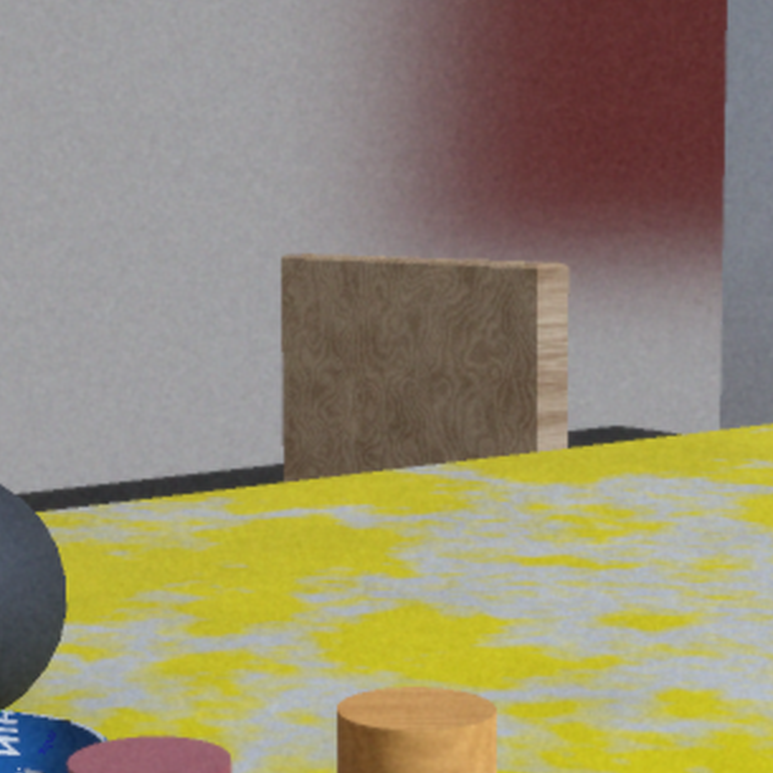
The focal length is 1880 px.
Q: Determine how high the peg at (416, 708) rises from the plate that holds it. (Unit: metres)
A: 0.016
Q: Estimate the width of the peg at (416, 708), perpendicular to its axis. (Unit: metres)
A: 0.022
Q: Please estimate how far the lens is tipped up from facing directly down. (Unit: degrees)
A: 84
